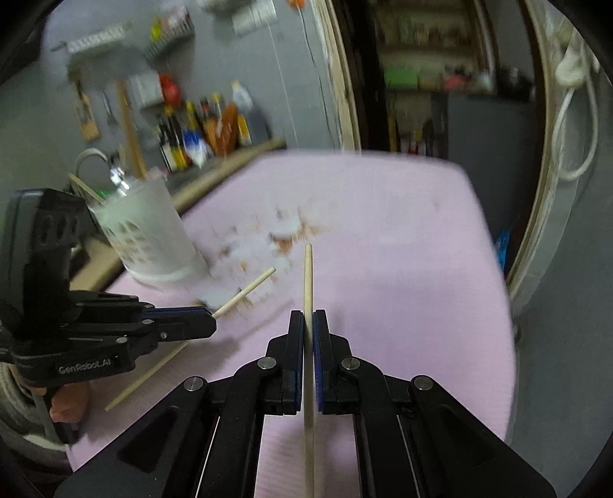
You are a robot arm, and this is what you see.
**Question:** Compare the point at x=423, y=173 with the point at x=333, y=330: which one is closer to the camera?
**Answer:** The point at x=333, y=330 is in front.

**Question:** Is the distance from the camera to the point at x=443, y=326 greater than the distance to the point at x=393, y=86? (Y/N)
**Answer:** N.

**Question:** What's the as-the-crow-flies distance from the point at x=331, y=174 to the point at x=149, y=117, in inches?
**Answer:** Just about 36.2 in.

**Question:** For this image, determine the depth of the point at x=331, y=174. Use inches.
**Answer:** It's about 15.5 in away.

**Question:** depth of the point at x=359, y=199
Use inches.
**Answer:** 12.6 in or so.

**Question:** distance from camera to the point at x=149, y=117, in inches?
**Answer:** Depth: 28.7 in.

